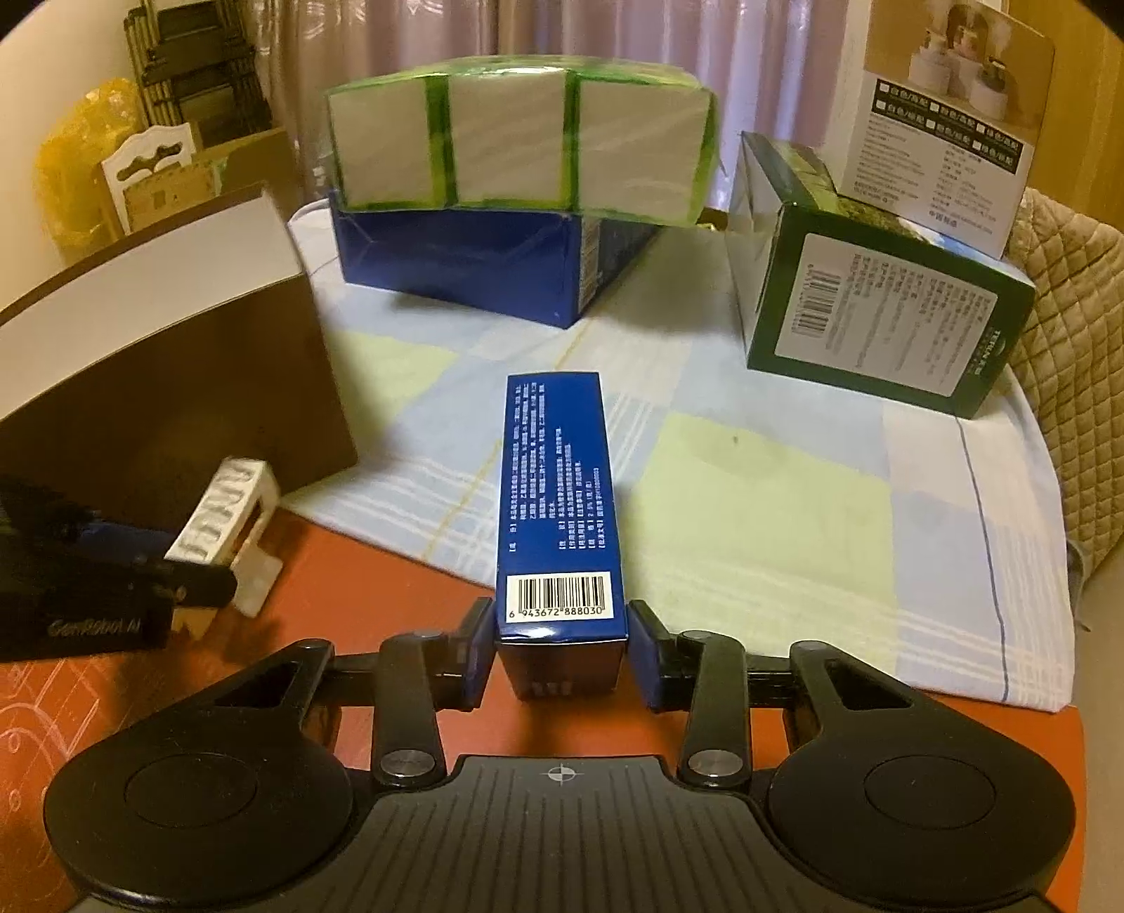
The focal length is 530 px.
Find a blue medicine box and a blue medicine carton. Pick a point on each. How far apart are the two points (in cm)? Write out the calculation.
Blue medicine box: at (540, 267), depth ~ 33.5 cm
Blue medicine carton: at (560, 590), depth ~ 13.3 cm
Offset in the image plane ~ 17.5 cm
Depth offset = 33.5 - 13.3 = 20.2 cm
Distance = sqrt(offset in the image plane**2 + depth offset**2) = sqrt(17.5**2 + 20.2**2) = 26.7 cm
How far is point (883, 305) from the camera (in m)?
0.28
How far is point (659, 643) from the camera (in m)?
0.10
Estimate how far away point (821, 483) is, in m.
0.27
